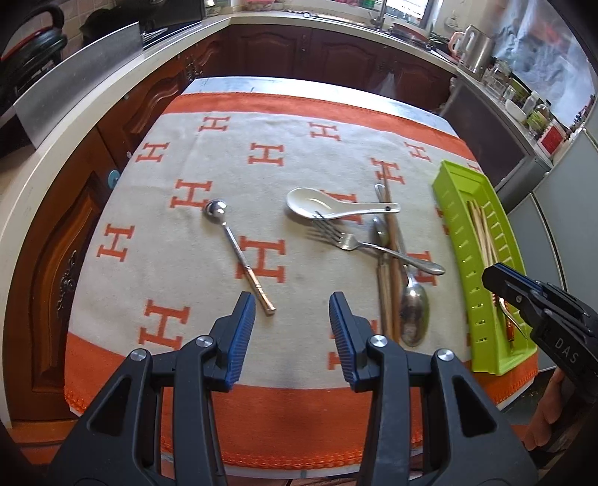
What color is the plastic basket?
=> The plastic basket is bright lime green.
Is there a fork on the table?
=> Yes, a metal fork is lying on the table.
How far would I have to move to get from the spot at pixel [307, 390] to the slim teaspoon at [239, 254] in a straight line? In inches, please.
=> 5 inches.
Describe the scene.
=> A table in a kitchen is covered with a white and orange cloth patterned with the letter H. Spoons, a fork and chopsticks are on it, with a plastic basket at the right side. Dark gripper jaws reach in from the bottom, and wooden cabinets and a counter surround the table.
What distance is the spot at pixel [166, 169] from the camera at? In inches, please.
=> 10 inches.
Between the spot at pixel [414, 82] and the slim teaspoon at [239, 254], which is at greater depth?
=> The spot at pixel [414, 82].
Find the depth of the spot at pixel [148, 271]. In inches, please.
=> 8 inches.
